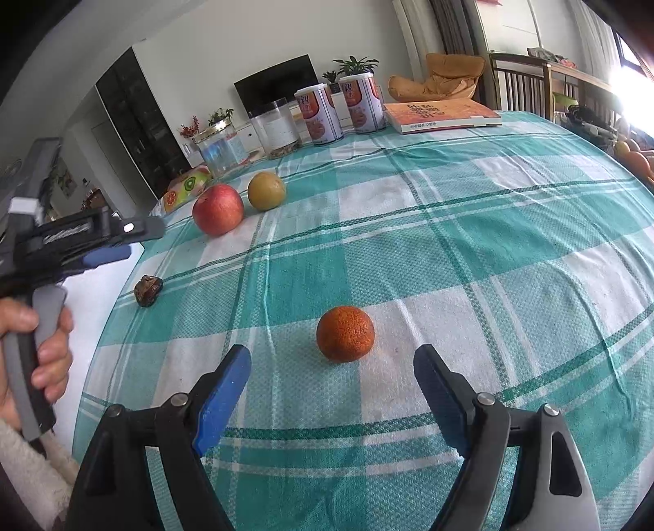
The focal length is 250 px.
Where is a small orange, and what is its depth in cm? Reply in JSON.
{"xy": [346, 331], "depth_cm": 12.7}
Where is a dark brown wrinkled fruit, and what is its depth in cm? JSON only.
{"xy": [146, 290], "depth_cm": 24.1}
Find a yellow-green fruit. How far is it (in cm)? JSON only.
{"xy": [266, 190], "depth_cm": 28.1}
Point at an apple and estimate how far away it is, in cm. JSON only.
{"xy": [219, 207], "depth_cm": 26.6}
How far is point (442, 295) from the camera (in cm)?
15.1
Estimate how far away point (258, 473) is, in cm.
10.5
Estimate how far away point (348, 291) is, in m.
0.177
